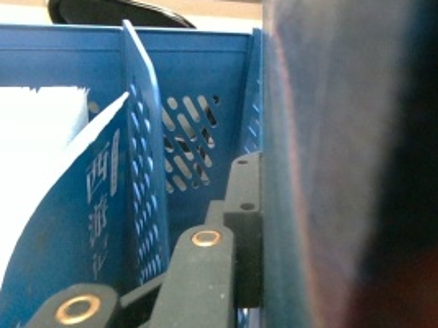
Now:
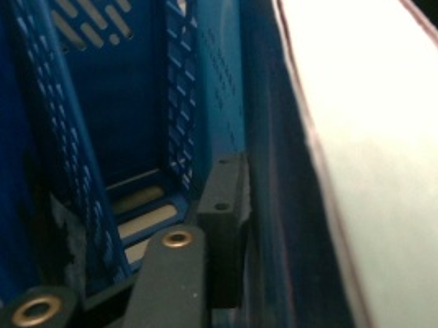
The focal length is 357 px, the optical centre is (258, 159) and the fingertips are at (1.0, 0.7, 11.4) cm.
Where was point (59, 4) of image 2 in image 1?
[164, 162]
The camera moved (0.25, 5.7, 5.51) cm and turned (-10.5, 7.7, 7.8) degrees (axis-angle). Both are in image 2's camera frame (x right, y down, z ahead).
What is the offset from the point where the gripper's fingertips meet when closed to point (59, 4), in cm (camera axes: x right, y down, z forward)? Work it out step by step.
In image 1: (164, 162)
Lens distortion: small
Corrected for the turn = (164, 162) rotated by (10.5, -7.7, -7.8) degrees = (106, 112)
Shift in y = 112 - 4 = 108 px
Pixels from centre = 112 - 159 = -47 px
Depth = (focal length * move down - pixels from centre * move ahead) / shift = (357 * 5.7 - (-47) * 5.51) / 108 = (2034.9 - (-258.97)) / 108 = 2293.87 / 108 = 21.2 cm
Right of the camera = (x - centre x) * depth / focal length = (59 - 258) * 21.2 / 357 = -11.8 cm
Down from the camera = (y - centre y) * depth / focal length = (4 - 159) * 21.2 / 357 = -9.2 cm
Offset = (right, down, depth) - fingertips = (-11.8, -9.2, 21.2) - (1.0, 0.7, 11.4) = (-12.8, -9.9, 9.8) cm
Between the fingers? no
